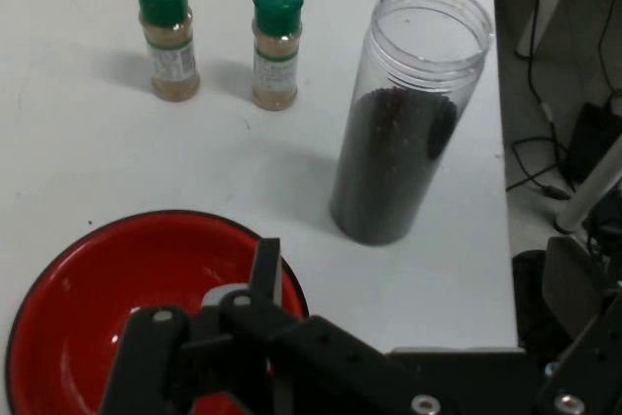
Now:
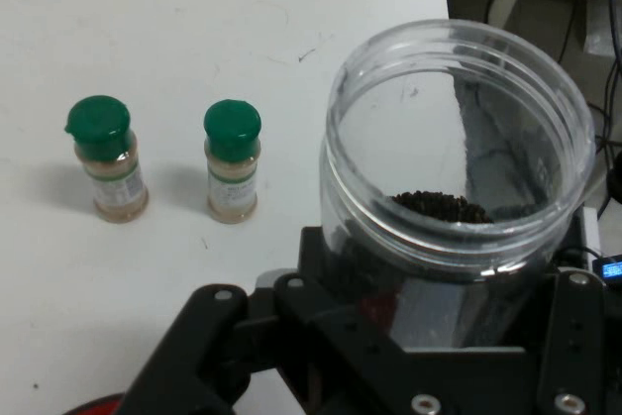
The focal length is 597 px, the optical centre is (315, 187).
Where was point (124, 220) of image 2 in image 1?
[177, 99]
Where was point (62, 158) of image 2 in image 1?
[127, 46]
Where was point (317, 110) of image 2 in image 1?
[359, 24]
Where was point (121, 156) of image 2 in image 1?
[177, 26]
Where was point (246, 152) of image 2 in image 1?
[288, 26]
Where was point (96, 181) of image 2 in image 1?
[155, 51]
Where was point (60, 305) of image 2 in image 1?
[117, 162]
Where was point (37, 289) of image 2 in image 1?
[97, 148]
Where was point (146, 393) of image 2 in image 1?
on the gripper
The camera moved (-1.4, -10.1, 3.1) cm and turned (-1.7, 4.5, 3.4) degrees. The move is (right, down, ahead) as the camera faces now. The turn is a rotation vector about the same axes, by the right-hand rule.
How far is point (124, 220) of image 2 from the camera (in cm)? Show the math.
Match in image 1: (177, 99)
Lens distortion: small
With the camera's turn undone = (177, 99) rotated by (1.7, -4.5, -3.4) degrees = (120, 89)
Disparity in y = 89 - 220 = -131 px
Pixels from centre = 89 - 187 = -98 px
Depth = (focal length × move down - pixels from centre × move ahead) / disparity = (597 × (-10.1) - (-98) × 3.1) / (-131) = (-6029.7 - (-303.8)) / (-131) = -5725.9 / (-131) = 43.7 cm
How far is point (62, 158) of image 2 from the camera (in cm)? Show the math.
Match in image 1: (127, 46)
Lens distortion: small
With the camera's turn undone = (127, 46) rotated by (1.7, -4.5, -3.4) degrees = (63, 36)
Disparity in y = 36 - 158 = -122 px
Pixels from centre = 36 - 187 = -151 px
Depth = (focal length × move down - pixels from centre × move ahead) / disparity = (597 × (-10.1) - (-151) × 3.1) / (-122) = (-6029.7 - (-468.1)) / (-122) = -5561.6 / (-122) = 45.6 cm
